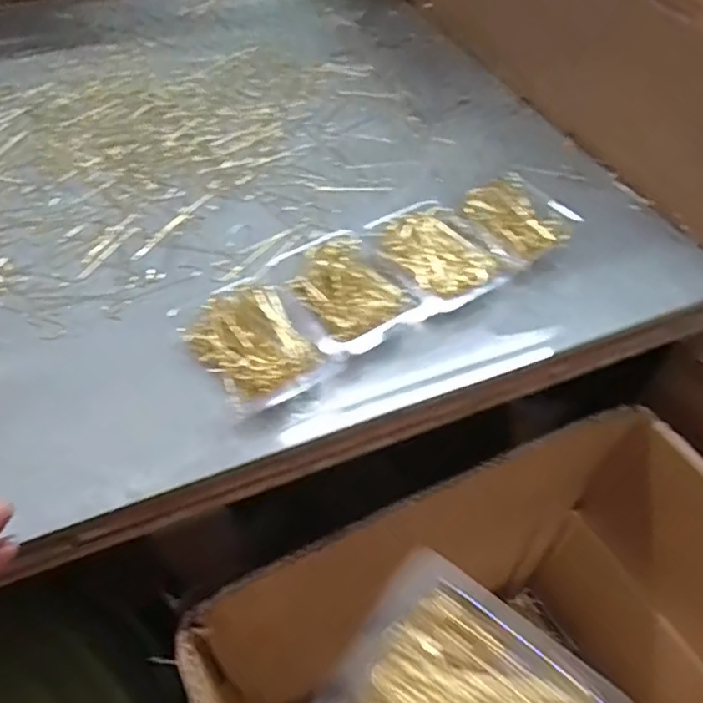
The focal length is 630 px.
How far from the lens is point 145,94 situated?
53.1 cm

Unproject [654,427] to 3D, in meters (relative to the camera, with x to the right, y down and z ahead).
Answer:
(0.198, 0.049, 0.410)

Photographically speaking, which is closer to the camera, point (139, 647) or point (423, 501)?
point (423, 501)

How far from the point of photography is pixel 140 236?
0.412 metres

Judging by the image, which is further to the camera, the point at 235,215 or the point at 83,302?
the point at 235,215

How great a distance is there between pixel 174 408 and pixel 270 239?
0.142 m

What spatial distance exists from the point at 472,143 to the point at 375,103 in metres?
0.096

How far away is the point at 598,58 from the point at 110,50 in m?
0.430

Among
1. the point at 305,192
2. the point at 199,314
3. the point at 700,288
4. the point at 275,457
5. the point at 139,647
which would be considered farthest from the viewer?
the point at 139,647

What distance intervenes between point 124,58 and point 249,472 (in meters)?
0.452

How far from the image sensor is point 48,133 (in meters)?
0.485

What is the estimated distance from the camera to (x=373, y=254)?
384mm

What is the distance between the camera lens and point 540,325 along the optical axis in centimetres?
38.0

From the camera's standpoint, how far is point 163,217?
16.71 inches

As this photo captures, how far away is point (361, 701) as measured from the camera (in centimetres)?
20.0

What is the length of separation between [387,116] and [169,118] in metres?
0.177

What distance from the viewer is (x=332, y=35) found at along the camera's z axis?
0.621 meters

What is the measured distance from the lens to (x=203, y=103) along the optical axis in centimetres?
51.9

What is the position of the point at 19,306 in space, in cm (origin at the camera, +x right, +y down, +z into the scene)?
(-19.6, -2.6, 37.0)

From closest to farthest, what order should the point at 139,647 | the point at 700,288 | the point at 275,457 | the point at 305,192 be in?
the point at 275,457 → the point at 700,288 → the point at 305,192 → the point at 139,647

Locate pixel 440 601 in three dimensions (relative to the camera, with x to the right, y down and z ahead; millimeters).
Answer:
(31, 86, 217)

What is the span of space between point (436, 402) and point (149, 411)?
0.495ft
